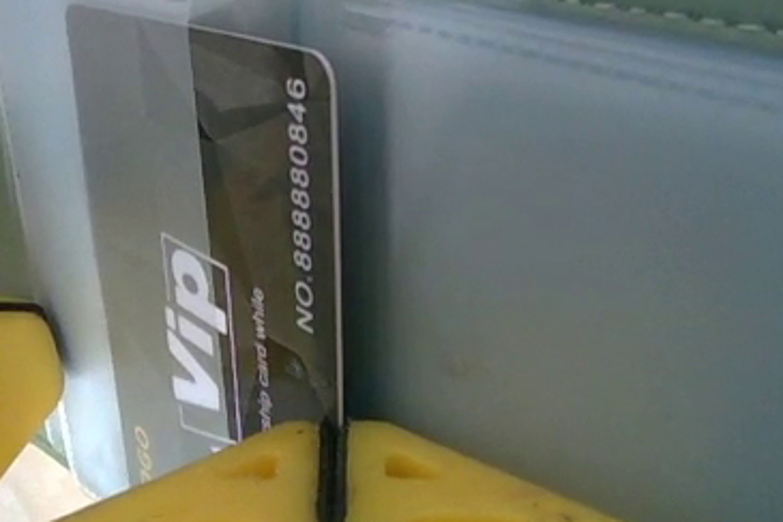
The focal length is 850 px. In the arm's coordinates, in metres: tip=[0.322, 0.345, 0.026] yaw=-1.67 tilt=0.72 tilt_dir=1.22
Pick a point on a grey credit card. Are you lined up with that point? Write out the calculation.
Grey credit card: at (209, 125)
Going straight down, the gripper lands at: (386, 427)
Gap right in the picture: about -0.020 m
Gap up in the picture: about 0.035 m
Picture right, in the arm's axes = (cos(yaw), sin(yaw)) = (cos(-1.67), sin(-1.67)) = (-0.099, -0.995)
Picture up, in the arm's axes = (-sin(yaw), cos(yaw)) = (0.995, -0.099)
Move = gap right * picture right + gap up * picture up = -0.020 * (-0.099, -0.995) + 0.035 * (0.995, -0.099) = (0.037, 0.016) m
Target = tip + move = (0.322, 0.345) + (0.037, 0.016) = (0.359, 0.361) m
Distance to move = sqrt(0.037^2 + 0.016^2) = 0.040 m
Lined up (within 0.02 m)? 0.040 >= 0.02, so no
